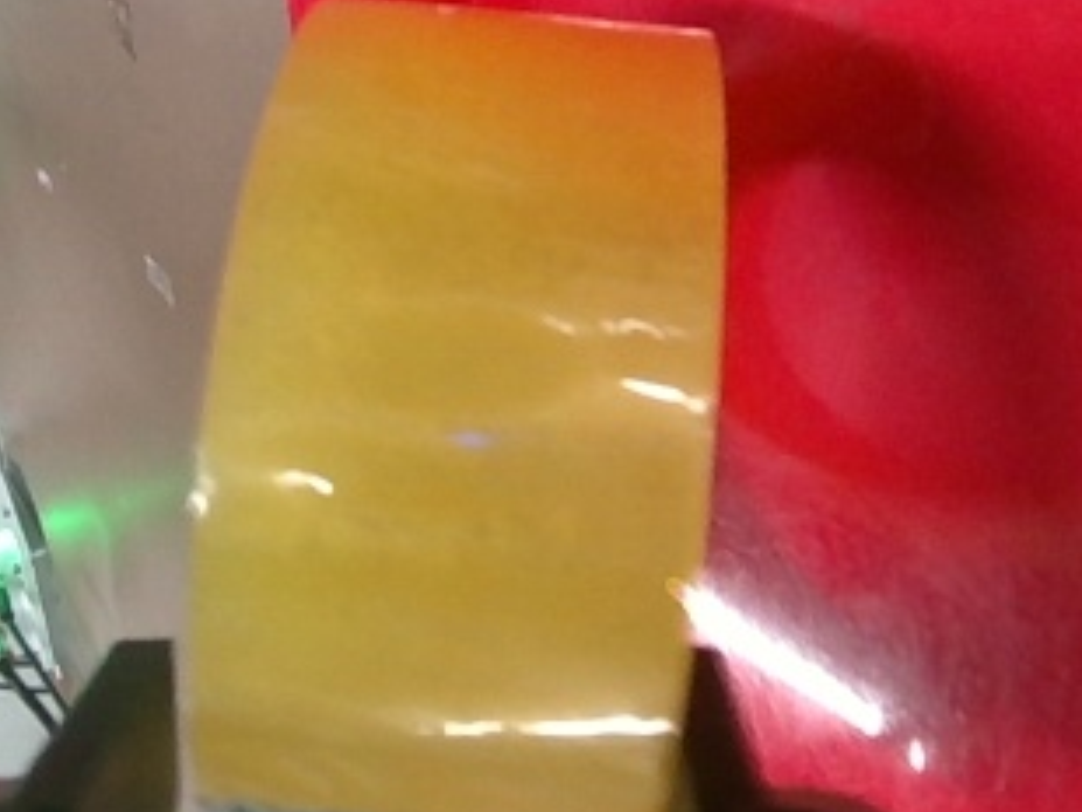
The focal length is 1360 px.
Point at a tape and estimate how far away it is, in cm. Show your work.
Location: (460, 428)
Edges: (205, 407), (712, 472)
Size in the image = √((712 - 205)² + (472 - 407)²) = 511 px
True size ≈ 4.6 cm
Depth = focal length × true size / size in the image = 1360 × 4.6 / 511 = 12.2 cm
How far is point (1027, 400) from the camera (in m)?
0.167
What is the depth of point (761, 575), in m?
0.226
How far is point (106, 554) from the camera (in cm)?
87.2
